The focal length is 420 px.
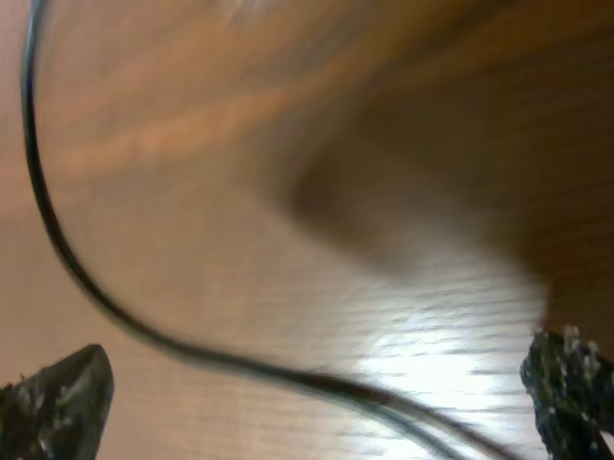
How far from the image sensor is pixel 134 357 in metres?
0.19

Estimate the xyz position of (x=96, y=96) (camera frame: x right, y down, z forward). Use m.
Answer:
(-0.088, -0.056, 0.173)

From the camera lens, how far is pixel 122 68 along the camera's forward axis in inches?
6.43

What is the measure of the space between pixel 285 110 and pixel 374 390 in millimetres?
93

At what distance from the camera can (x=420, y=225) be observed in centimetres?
11.7

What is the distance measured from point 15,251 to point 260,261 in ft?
0.52

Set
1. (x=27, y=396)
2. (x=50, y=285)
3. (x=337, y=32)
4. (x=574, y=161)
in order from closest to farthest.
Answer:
(x=27, y=396), (x=574, y=161), (x=337, y=32), (x=50, y=285)

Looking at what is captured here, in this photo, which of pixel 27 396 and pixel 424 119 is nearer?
pixel 27 396

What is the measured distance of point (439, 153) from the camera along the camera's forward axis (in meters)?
0.11

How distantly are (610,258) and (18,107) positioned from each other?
0.807 feet

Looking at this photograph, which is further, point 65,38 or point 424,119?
point 65,38

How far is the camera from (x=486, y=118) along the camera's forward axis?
0.10 m

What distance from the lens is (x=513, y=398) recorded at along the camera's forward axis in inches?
4.40

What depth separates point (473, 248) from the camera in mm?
111

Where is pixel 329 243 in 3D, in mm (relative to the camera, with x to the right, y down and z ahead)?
(7, 4, 131)

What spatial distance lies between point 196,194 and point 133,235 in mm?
41

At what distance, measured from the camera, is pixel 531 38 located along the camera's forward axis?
0.10 metres
